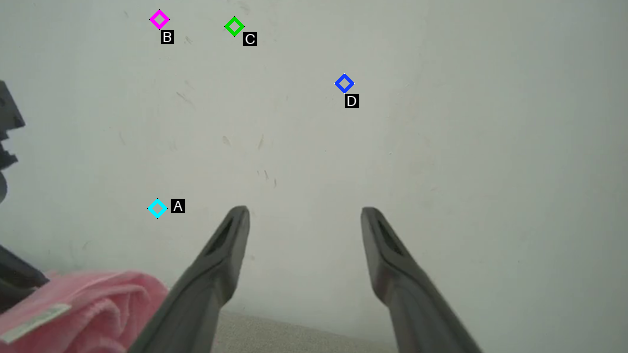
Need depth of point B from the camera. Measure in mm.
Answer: Approx. 488 mm.
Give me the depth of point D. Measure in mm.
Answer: Approx. 476 mm.
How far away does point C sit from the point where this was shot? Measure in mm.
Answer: Approx. 477 mm.
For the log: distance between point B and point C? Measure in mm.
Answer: Approx. 134 mm.
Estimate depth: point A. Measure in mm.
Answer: Approx. 557 mm.
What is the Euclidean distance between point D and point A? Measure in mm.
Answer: Approx. 418 mm.
